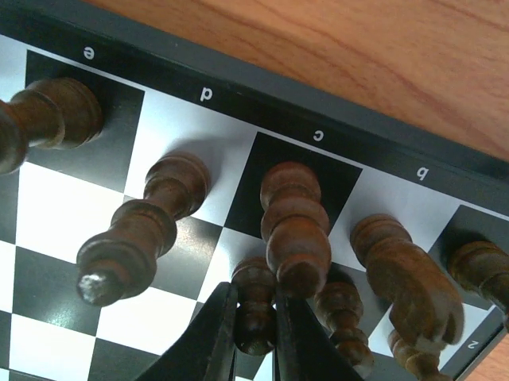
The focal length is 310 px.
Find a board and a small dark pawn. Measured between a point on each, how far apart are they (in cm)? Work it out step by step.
Board: at (170, 94), depth ≈ 8.2 cm
Small dark pawn: at (253, 279), depth ≈ 9.1 cm
Gap in the image plane ≈ 5.6 cm
Depth gap = 9.1 − 8.2 = 0.9 cm
Total distance = √(gap in the image plane² + depth gap²) = √(5.6² + 0.9²) = 5.7 cm
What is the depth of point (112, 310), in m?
0.112
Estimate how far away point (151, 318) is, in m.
0.112
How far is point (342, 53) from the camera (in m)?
0.092
